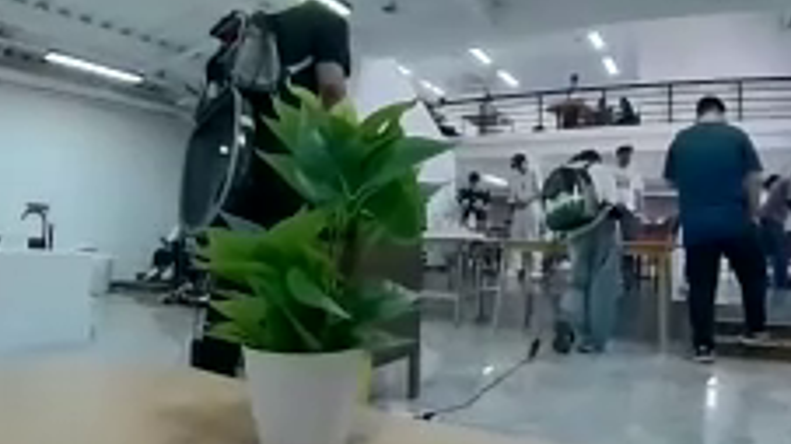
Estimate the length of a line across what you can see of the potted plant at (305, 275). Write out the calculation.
True size ≈ 17.8 cm
Edges: (207, 257), (410, 295)
Size in pixels = sqrt((410 - 207)^2 + (295 - 257)^2) = 207 px
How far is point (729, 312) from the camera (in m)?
3.406
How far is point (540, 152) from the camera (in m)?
4.791
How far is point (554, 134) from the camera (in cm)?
471.0
